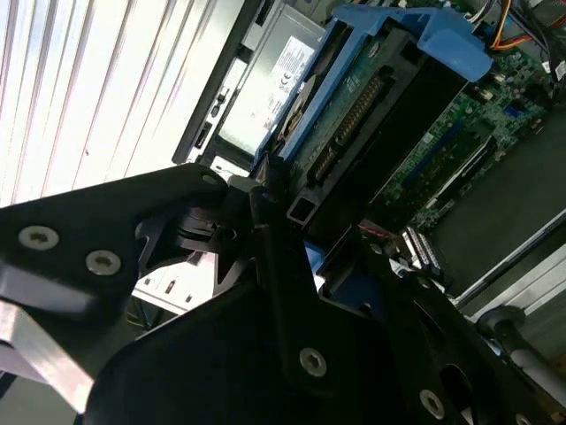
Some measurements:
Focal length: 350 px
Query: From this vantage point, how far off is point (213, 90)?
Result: 28.0 centimeters
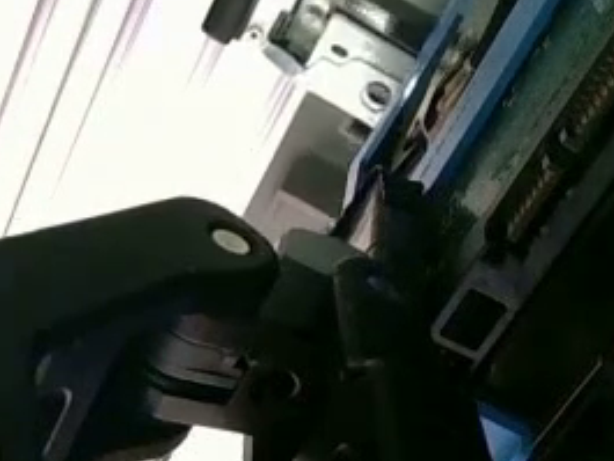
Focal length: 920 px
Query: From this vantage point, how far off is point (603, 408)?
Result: 12.0 centimeters
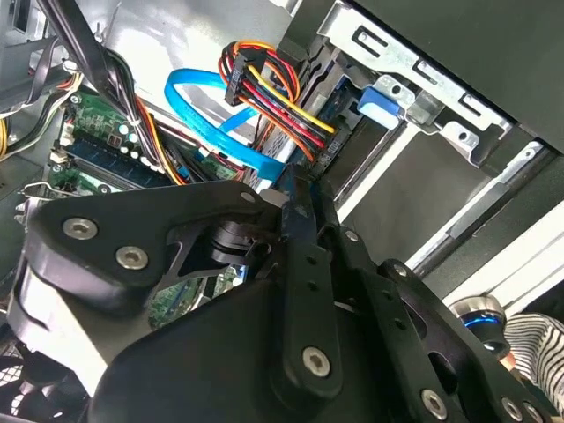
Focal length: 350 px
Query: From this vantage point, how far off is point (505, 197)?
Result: 14.5 centimeters
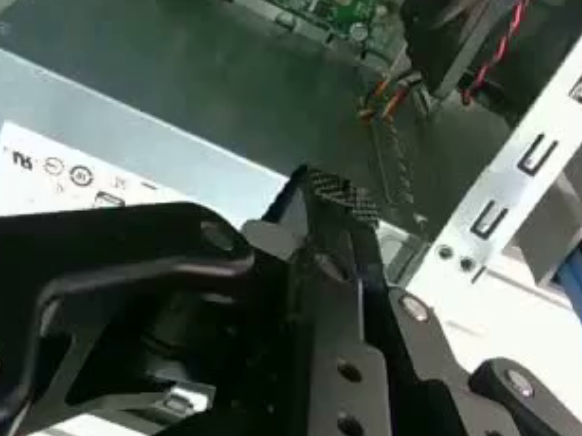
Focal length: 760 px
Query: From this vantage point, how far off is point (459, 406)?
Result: 9.7 centimeters
